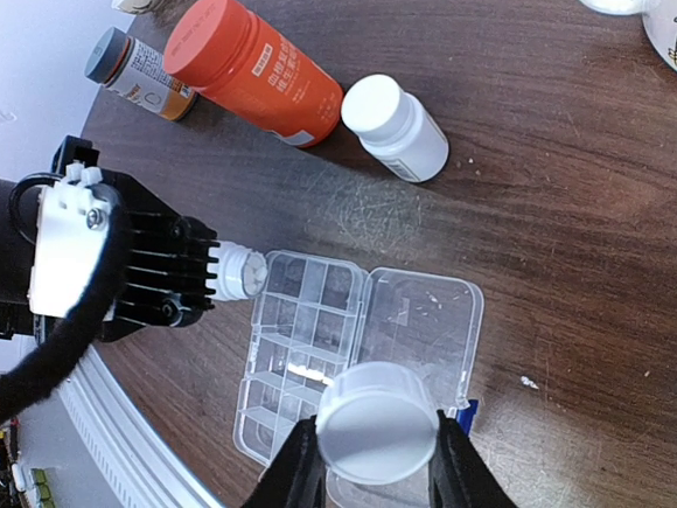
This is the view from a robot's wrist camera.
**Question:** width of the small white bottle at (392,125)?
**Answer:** around 3.2 centimeters

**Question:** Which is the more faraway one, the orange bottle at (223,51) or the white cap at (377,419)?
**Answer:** the orange bottle

